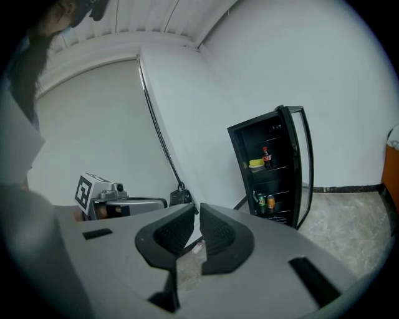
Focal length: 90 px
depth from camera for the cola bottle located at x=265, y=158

60.8 cm

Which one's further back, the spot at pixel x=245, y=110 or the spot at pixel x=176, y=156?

the spot at pixel x=245, y=110

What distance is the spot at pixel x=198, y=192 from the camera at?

92.4 cm

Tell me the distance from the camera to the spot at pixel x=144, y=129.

90.2 cm

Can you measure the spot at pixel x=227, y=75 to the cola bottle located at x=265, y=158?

129.0 cm

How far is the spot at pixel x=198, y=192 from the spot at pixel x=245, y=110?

119.4 cm

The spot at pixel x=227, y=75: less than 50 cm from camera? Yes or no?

no

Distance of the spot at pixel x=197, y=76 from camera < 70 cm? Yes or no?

no

